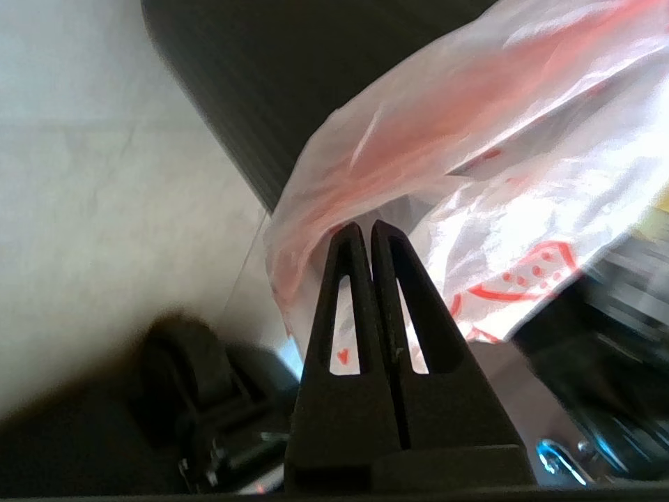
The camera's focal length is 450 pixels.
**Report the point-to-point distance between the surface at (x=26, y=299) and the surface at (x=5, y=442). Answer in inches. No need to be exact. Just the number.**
8

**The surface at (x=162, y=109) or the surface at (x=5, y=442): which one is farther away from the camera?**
surface at (x=5, y=442)

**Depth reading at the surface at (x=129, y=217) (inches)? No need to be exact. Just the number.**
18

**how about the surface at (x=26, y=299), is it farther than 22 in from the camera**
No.

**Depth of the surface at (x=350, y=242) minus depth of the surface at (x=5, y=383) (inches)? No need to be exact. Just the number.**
-15

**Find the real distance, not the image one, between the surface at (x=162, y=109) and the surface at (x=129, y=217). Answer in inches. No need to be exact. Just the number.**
5

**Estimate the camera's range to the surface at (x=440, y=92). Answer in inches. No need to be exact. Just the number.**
5

